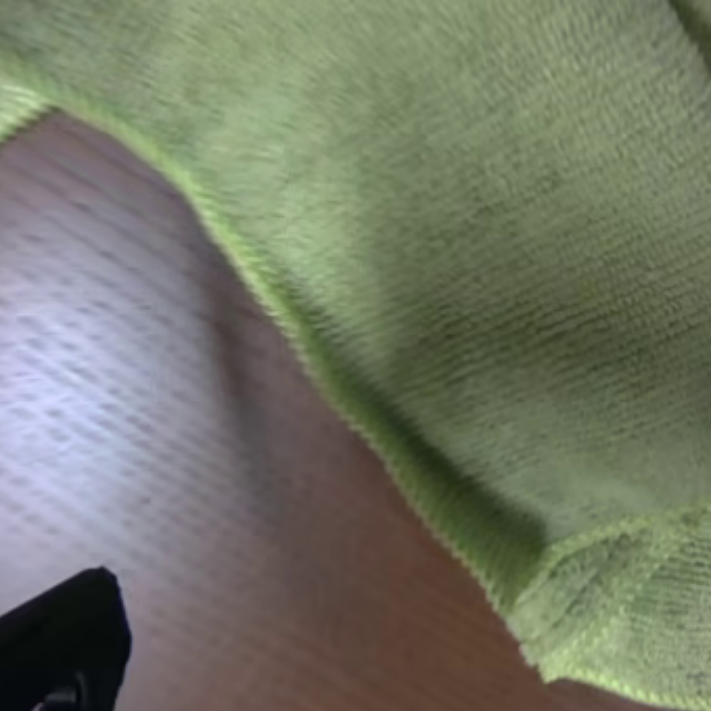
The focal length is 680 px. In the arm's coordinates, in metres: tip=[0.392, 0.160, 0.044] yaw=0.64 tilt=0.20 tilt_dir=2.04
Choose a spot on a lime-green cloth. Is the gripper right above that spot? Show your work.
Lime-green cloth: at (653, 243)
Where the gripper would land: (403, 474)
Gap right in the image ≈ 0.048 m
Gap up in the image ≈ 0.050 m
Image right, in the arm's axes = (cos(yaw), sin(yaw)) = (cos(0.64), sin(0.64)) = (0.802, 0.597)
Image up, in the arm's axes = (-sin(yaw), cos(yaw)) = (-0.597, 0.802)
Move = gap right · image right + gap up · image up = 0.048 · (0.802, 0.597) + 0.050 · (-0.597, 0.802) = (0.009, 0.069) m
Goal = tip + move = (0.392, 0.160) + (0.009, 0.069) = (0.401, 0.229) m
Distance to move = √(0.009² + 0.069²) = 0.070 m
Lined up (within 0.02 m)? 0.070 ≥ 0.02, so no
